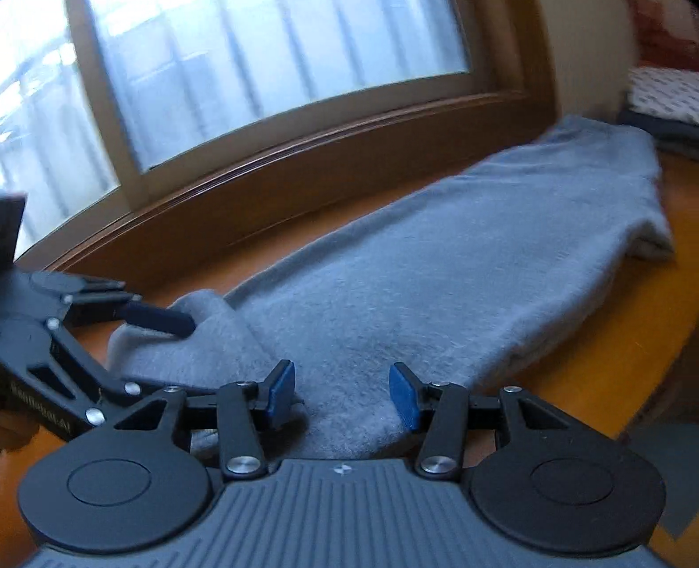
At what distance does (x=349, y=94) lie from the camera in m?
0.48

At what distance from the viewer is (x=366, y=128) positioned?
16.44 inches

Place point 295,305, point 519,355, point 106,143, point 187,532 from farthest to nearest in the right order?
point 106,143 → point 295,305 → point 519,355 → point 187,532

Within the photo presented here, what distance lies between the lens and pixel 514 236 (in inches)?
8.67

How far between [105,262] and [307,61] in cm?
43.4

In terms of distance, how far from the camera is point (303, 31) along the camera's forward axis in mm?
442

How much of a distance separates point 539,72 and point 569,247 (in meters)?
0.49

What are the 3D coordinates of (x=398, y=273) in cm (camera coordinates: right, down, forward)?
(3.2, -0.7, 22.0)

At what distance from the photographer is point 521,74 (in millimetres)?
470

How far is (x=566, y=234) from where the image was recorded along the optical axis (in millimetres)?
205

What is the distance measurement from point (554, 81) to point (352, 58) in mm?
383

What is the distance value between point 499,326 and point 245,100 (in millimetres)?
504

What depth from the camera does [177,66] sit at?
1.310ft

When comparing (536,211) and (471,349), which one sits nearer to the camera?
(471,349)

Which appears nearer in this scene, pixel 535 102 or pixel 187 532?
pixel 187 532

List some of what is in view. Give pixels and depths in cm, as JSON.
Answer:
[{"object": "garment", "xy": [436, 273], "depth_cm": 21.0}]

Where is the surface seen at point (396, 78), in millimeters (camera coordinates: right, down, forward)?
(85, -367, 521)

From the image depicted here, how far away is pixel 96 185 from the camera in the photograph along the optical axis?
424 millimetres
